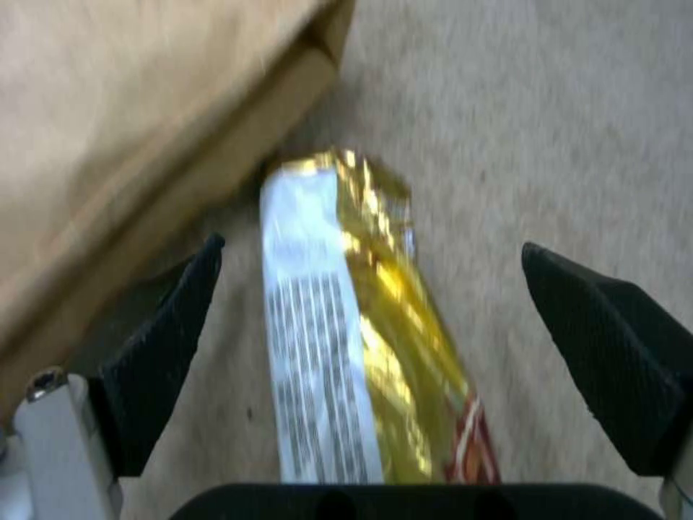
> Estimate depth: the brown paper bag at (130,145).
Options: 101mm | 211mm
101mm
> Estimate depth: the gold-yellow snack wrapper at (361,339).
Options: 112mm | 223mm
112mm
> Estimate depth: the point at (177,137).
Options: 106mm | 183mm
106mm
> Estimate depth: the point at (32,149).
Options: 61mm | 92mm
92mm
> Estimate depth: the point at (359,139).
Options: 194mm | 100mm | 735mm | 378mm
194mm
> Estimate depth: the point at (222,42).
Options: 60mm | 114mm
114mm
